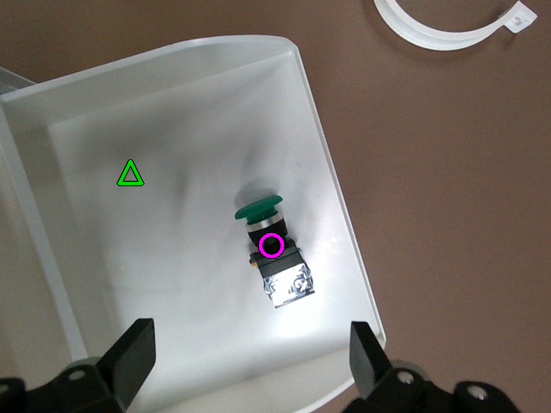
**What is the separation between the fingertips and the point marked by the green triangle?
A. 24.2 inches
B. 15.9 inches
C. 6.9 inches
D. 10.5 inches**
C

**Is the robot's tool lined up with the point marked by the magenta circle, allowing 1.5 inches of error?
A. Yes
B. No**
A

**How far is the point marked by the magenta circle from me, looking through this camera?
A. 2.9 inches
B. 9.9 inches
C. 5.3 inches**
B

